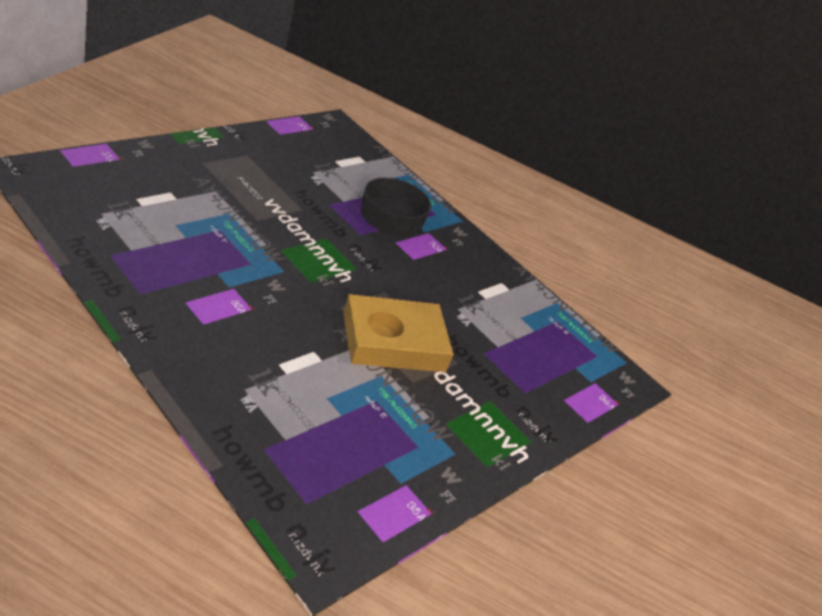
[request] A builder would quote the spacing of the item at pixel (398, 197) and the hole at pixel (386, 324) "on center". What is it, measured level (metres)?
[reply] 0.147 m
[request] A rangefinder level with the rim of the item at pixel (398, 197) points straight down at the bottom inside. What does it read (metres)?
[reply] 0.016 m
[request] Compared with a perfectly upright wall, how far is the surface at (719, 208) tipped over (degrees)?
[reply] 0°
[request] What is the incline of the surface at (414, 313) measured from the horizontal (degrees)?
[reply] 0°
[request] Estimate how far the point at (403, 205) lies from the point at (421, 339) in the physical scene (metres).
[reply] 0.170 m
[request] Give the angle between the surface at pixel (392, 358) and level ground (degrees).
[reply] 90°
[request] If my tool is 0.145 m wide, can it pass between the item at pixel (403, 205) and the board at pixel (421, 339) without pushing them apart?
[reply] No
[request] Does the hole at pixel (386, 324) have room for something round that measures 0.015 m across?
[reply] Yes
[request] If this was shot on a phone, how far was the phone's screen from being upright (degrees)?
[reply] 38°
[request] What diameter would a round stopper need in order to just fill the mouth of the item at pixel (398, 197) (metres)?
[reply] 0.050 m
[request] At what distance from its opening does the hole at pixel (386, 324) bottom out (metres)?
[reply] 0.009 m
